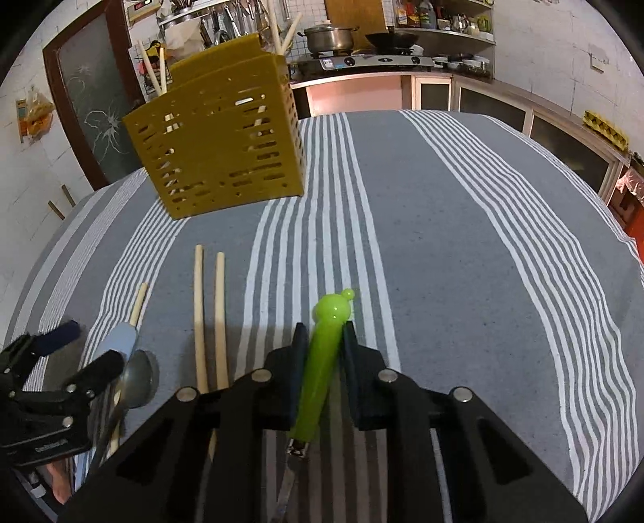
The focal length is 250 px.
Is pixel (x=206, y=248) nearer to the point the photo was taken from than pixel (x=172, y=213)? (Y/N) Y.
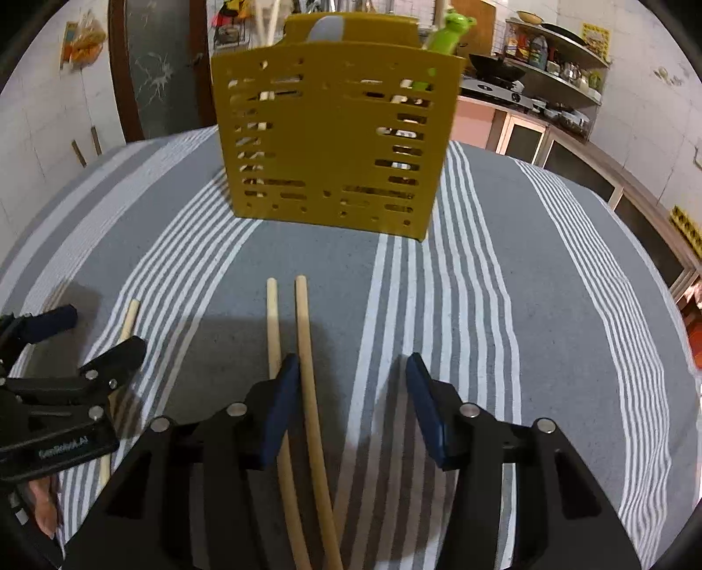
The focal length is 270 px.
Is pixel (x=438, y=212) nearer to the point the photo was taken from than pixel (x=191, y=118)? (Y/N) Y.
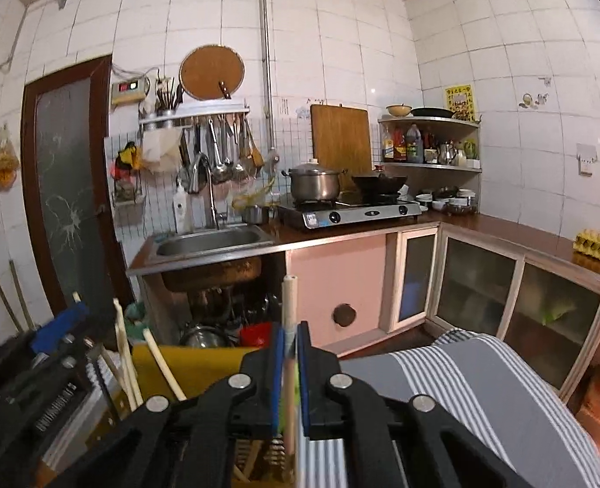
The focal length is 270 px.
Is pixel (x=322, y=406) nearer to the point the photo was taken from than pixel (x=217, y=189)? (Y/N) Y.
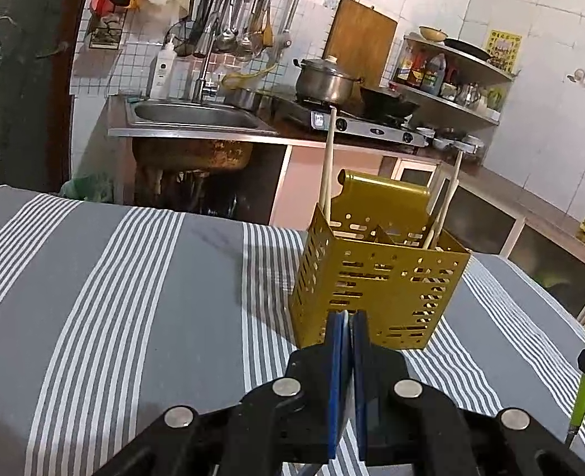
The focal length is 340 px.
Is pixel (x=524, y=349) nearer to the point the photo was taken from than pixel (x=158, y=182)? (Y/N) Y.
